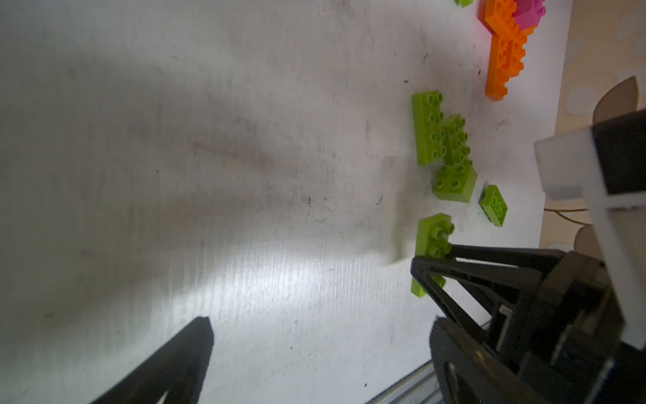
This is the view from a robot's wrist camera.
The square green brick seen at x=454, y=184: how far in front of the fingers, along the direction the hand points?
150 mm.
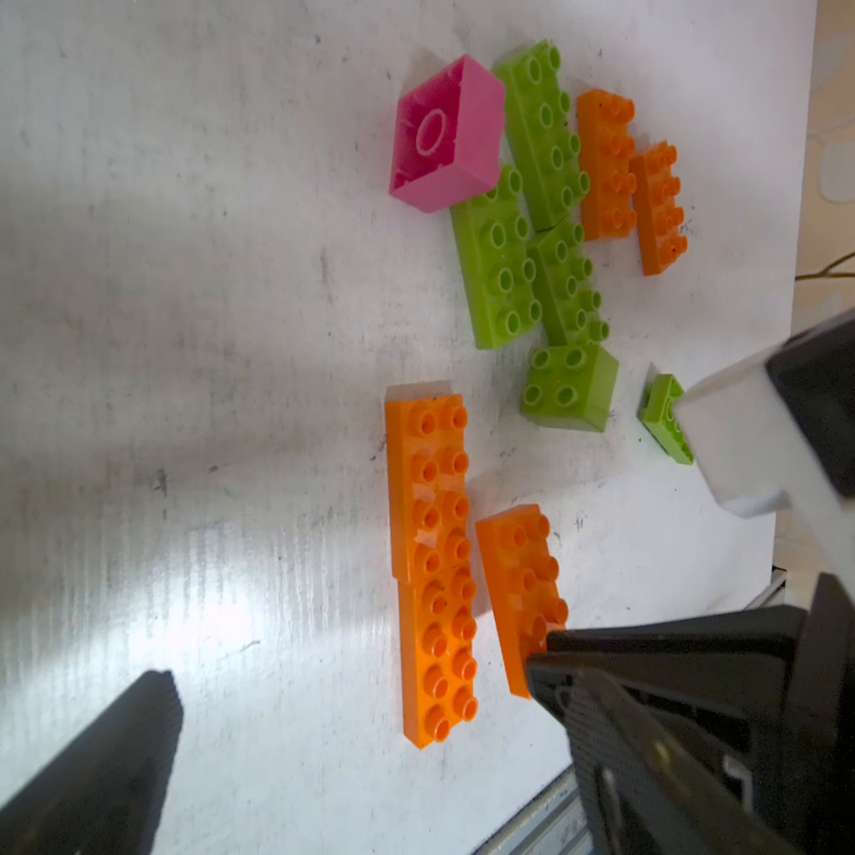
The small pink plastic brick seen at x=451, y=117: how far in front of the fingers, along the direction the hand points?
108 mm.
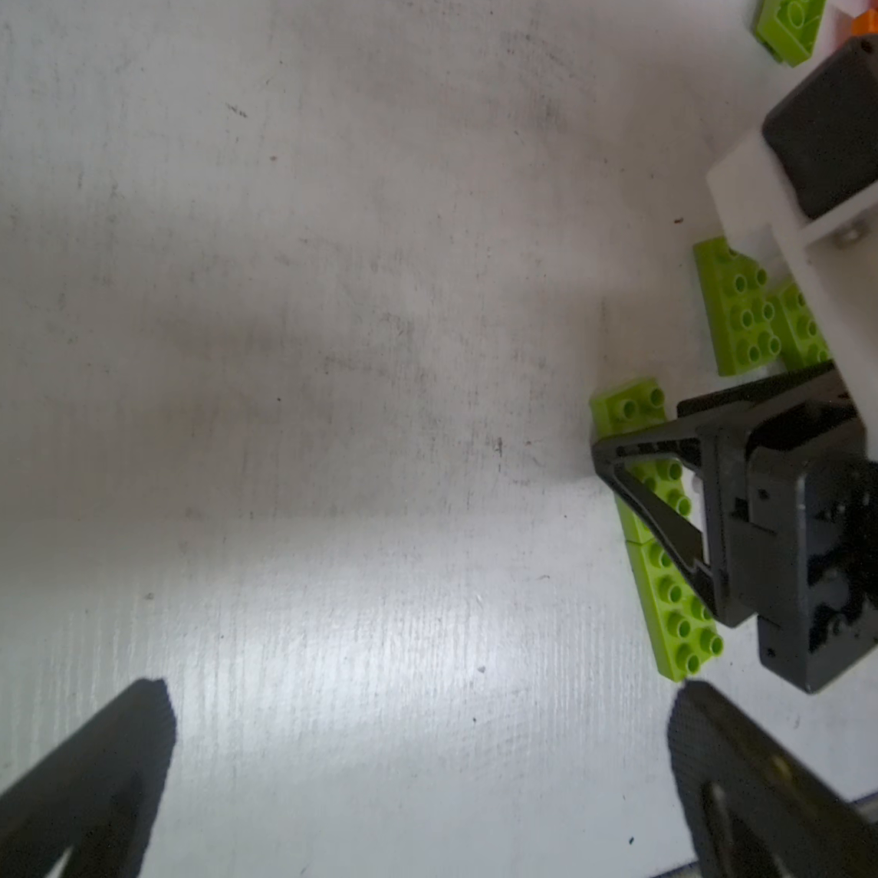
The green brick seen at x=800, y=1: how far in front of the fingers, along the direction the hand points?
270 mm.
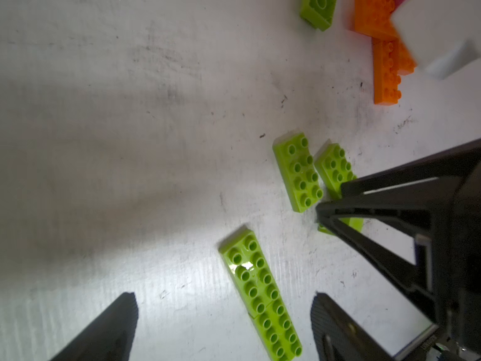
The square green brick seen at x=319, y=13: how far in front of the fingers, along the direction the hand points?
174 mm.
